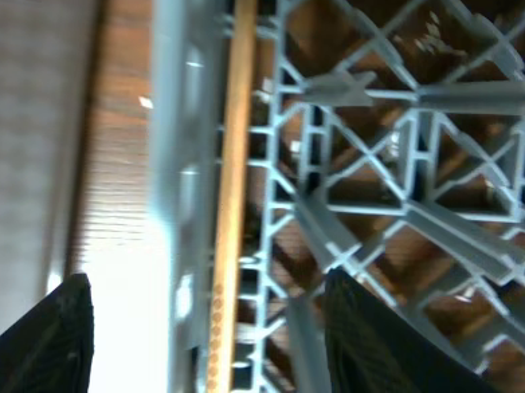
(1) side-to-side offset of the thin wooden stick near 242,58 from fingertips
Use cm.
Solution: Roughly 1.4 cm right for the thin wooden stick near 242,58.
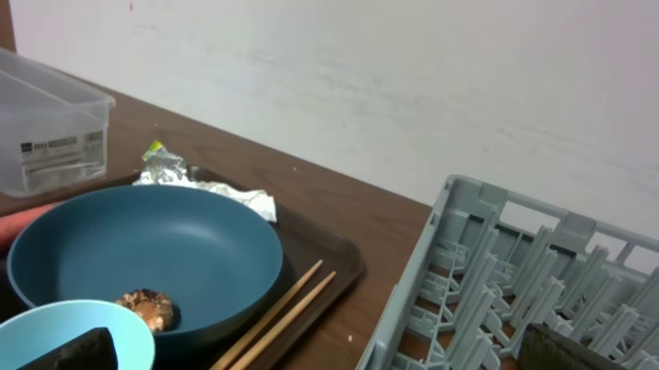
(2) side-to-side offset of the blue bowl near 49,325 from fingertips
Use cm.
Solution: Roughly 13.9 cm left for the blue bowl near 49,325.
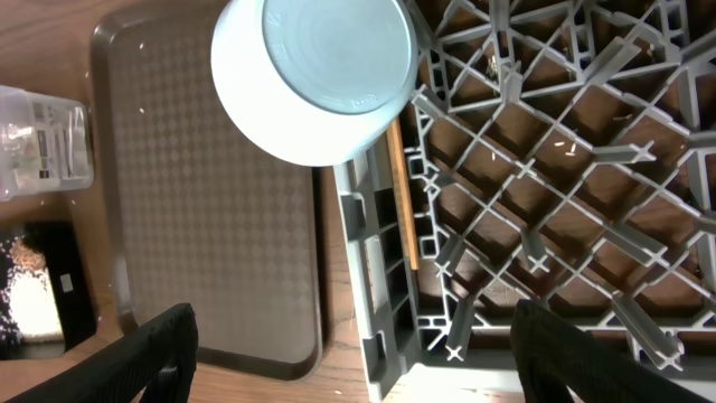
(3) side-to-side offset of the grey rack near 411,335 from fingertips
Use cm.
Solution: Roughly 4.6 cm right for the grey rack near 411,335.
